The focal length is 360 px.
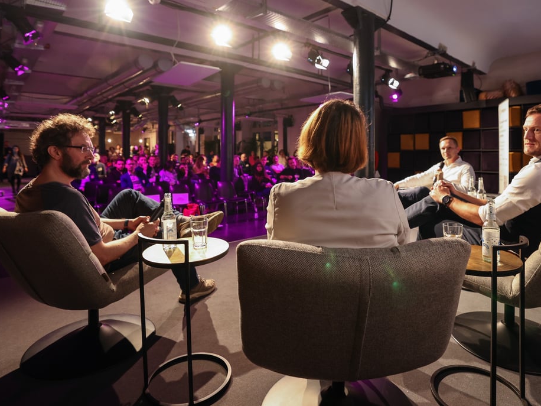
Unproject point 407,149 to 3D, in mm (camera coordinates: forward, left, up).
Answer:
(10795, -4252, 1650)

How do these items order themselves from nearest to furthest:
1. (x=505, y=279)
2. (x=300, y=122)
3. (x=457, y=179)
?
1. (x=505, y=279)
2. (x=457, y=179)
3. (x=300, y=122)

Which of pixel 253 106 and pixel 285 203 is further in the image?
pixel 253 106

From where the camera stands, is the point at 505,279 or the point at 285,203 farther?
the point at 505,279

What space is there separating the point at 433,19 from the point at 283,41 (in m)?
2.92

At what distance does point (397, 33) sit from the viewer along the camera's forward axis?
604cm

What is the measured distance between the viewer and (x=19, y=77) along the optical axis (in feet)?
34.9

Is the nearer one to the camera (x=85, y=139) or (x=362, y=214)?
(x=362, y=214)

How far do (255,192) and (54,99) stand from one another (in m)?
12.4

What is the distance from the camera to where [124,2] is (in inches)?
191

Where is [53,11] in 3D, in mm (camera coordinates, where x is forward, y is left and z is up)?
(5238, 2993, 2658)

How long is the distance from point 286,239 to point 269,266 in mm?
285

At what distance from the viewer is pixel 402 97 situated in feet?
37.5

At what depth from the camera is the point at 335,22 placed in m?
6.68

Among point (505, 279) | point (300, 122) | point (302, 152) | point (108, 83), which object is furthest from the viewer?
point (300, 122)

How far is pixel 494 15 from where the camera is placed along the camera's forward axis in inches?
256

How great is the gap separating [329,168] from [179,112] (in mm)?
18558

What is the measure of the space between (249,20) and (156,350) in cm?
549

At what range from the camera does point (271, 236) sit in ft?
4.82

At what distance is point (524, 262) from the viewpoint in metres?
1.89

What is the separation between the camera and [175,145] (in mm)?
23693

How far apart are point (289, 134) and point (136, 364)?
14.1 m

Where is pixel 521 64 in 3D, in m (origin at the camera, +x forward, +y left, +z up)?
(8.57, -6.36, 3.51)
